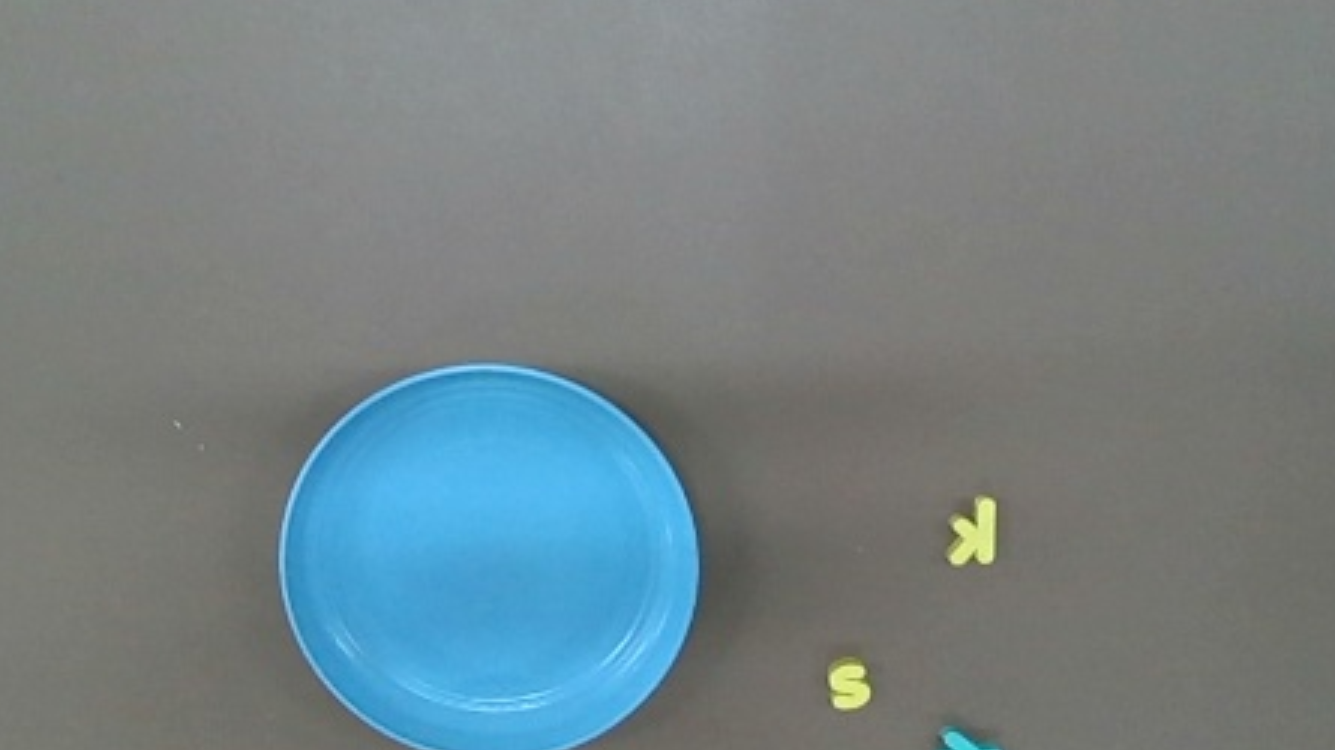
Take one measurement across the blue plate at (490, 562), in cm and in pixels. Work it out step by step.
Real size ≈ 19.7 cm
Opposite edges: (283, 564), (697, 564)
Apparent size = 697 - 283 = 414 px
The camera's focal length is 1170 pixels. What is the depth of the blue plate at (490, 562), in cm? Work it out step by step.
Depth = focal length · real size / apparent size = 1170 · 19.7 / 414 = 55.7 cm
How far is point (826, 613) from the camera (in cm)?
58.1
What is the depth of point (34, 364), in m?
0.55
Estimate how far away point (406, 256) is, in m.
0.54
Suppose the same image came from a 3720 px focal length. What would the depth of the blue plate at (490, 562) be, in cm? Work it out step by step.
Depth = focal length · real size / apparent size = 3720 · 19.7 / 414 = 177.0 cm
